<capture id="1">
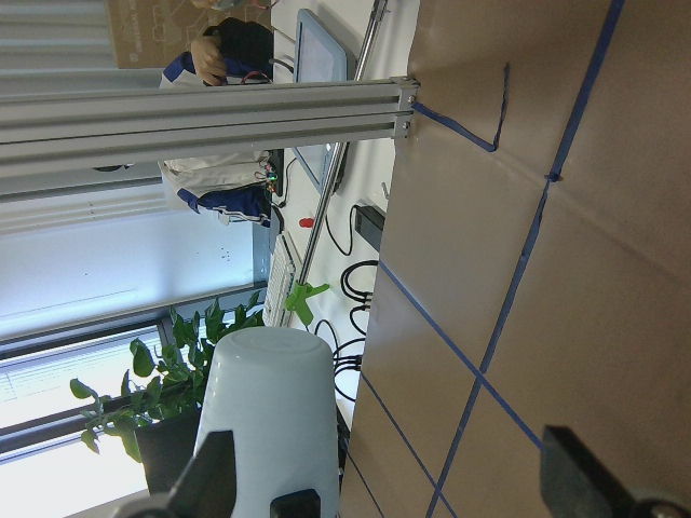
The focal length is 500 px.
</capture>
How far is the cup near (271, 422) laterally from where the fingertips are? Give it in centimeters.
Left: 4.5 centimetres.
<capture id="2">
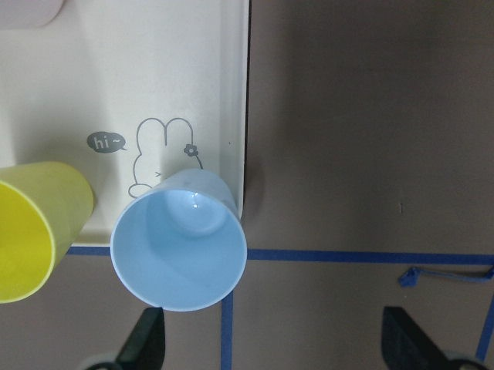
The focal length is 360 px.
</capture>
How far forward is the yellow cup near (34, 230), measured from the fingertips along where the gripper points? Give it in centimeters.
9.5 centimetres.
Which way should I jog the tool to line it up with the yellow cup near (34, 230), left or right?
Left.
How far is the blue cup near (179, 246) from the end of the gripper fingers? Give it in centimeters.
12.0 centimetres.
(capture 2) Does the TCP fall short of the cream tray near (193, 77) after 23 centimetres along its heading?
Nope.
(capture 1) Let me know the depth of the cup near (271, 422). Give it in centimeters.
21.5 centimetres.
